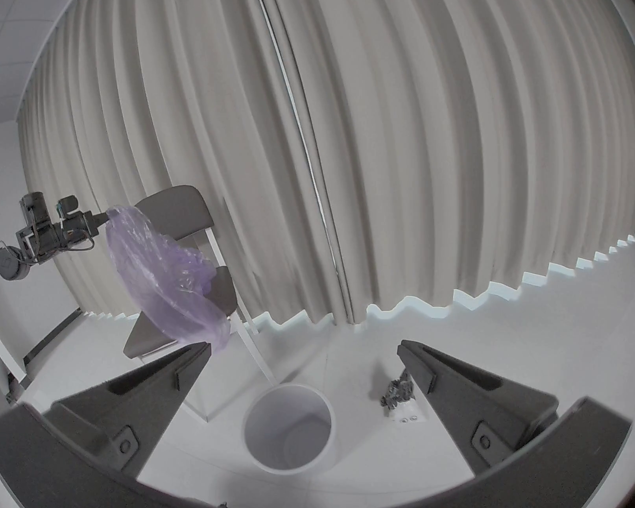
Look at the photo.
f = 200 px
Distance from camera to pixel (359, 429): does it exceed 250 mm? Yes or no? Yes
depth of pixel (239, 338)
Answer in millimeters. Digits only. 1005
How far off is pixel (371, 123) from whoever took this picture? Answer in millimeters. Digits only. 592
